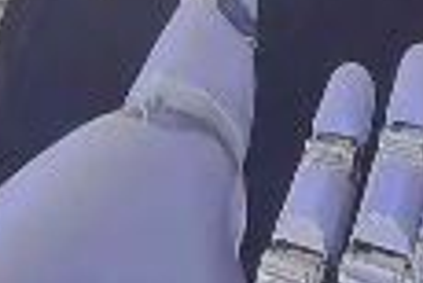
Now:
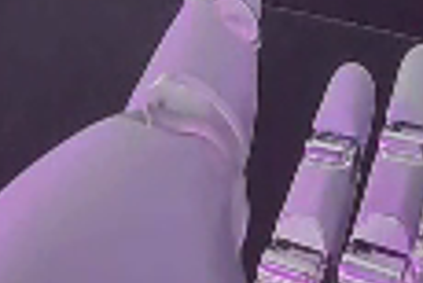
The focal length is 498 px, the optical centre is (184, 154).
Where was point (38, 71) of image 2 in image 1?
[97, 74]
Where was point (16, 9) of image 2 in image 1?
[67, 16]
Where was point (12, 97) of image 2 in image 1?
[74, 104]
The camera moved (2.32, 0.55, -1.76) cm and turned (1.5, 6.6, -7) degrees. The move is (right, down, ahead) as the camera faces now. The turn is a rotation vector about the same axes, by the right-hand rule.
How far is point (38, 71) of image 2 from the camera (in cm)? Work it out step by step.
Match in image 1: (97, 74)
Lens distortion: too large to triangulate
Depth: about 92.3 cm
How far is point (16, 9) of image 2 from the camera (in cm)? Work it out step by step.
Match in image 1: (67, 16)
Lens distortion: too large to triangulate
Depth: about 98.4 cm
